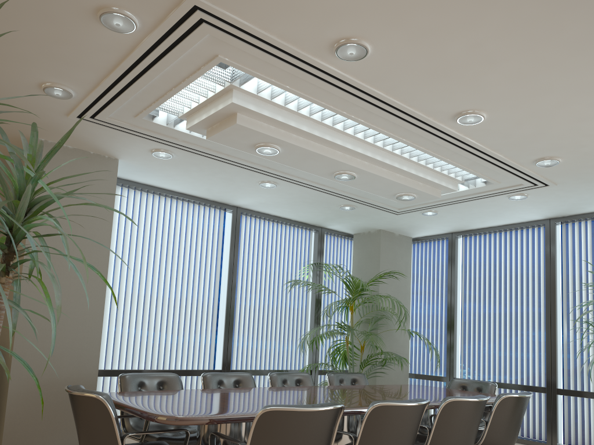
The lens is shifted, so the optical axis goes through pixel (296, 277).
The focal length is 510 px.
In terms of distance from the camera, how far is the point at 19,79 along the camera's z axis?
377 cm

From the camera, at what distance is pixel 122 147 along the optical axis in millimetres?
5076

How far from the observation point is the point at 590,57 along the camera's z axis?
3124mm

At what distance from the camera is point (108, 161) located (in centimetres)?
536

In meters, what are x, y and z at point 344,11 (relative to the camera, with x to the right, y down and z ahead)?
(0.26, -1.46, 2.81)

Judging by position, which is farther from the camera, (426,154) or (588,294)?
(588,294)

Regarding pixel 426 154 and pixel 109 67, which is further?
pixel 426 154

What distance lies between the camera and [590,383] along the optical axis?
21.1ft

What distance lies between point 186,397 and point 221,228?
356cm

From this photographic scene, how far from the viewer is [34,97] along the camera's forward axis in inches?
160

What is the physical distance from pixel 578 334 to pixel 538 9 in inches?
197

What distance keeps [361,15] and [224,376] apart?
12.1ft

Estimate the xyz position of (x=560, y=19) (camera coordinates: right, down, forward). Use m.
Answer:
(1.44, -1.40, 2.79)

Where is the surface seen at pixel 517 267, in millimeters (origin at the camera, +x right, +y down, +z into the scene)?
(3171, -128, 7369)

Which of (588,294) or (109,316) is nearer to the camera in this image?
(109,316)

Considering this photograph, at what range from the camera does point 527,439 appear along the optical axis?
6875 mm

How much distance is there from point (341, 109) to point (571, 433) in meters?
5.26

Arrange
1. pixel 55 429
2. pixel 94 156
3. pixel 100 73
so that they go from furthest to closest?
pixel 94 156 → pixel 55 429 → pixel 100 73

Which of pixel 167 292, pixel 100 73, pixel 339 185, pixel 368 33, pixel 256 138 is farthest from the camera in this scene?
pixel 167 292

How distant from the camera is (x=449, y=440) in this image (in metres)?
4.02

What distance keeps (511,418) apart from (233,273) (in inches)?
156

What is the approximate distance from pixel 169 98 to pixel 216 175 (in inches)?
74.7

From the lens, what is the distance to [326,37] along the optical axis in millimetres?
3062
